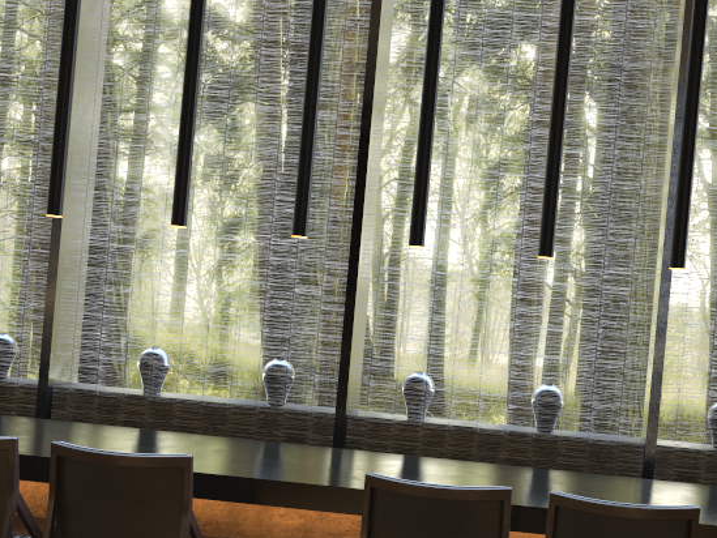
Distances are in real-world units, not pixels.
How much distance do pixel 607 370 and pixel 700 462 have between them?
1295 cm

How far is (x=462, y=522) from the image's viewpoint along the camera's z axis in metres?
3.52

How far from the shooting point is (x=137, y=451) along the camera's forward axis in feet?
14.9

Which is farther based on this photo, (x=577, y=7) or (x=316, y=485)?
(x=577, y=7)

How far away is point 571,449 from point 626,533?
81.2 inches

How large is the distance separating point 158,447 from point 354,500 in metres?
1.04

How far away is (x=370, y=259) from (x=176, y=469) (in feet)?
7.89

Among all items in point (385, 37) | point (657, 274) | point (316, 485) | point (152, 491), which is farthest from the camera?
point (385, 37)

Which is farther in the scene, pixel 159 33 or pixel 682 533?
pixel 159 33

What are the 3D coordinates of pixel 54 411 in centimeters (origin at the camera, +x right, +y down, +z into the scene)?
(-151, 72, 596)

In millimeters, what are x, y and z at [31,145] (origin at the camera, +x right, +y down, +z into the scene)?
(-5374, -2030, 19971)

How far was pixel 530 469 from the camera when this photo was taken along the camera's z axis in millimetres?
4871

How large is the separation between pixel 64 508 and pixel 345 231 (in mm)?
15220

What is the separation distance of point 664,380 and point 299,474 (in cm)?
1456

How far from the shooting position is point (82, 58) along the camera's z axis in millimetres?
5997

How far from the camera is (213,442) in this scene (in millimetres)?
4990

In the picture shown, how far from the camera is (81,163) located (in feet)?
20.0

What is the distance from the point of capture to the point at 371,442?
18.6 ft

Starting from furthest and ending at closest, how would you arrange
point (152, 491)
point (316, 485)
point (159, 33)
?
point (159, 33)
point (316, 485)
point (152, 491)

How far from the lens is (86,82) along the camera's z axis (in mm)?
6076

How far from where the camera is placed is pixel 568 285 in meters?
5.50

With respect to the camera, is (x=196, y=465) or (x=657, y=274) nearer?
(x=196, y=465)

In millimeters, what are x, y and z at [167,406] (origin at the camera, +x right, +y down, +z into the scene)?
(-940, 687, 5850)
